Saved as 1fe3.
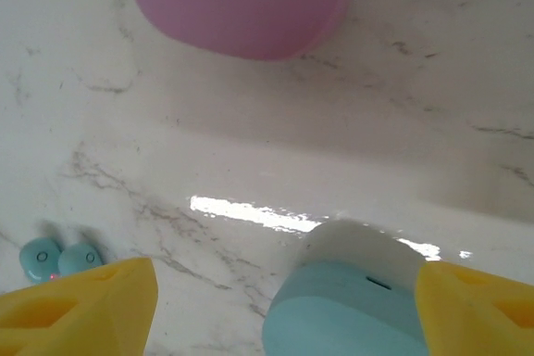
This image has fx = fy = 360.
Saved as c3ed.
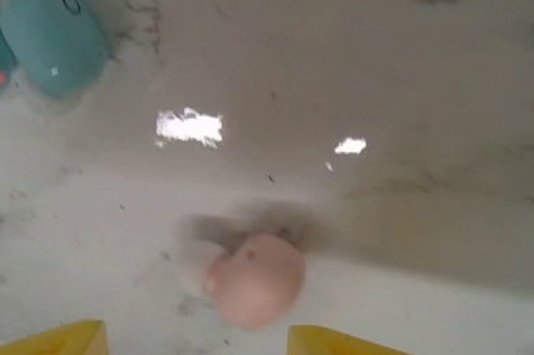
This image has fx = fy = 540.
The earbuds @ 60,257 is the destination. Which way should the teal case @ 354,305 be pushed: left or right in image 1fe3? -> left
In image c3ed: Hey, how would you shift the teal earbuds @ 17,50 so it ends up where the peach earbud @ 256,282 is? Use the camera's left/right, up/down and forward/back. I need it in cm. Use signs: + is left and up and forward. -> -4.3, -4.3, 0.9
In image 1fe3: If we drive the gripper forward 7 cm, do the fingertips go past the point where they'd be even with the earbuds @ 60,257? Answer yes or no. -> Yes
